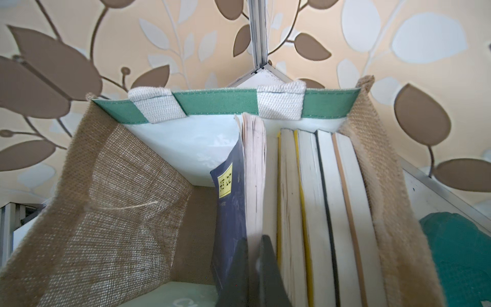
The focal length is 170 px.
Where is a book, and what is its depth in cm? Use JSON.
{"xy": [346, 282], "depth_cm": 10.7}
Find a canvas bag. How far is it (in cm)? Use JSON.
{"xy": [94, 255], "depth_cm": 16.4}
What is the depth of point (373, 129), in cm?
12.0
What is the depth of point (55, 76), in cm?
32.6
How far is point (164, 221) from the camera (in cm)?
27.0
